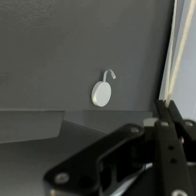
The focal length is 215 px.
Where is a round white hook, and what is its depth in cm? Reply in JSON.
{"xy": [101, 94], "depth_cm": 28.8}
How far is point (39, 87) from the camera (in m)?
0.211
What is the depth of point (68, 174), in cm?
8.7
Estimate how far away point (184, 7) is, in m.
0.420
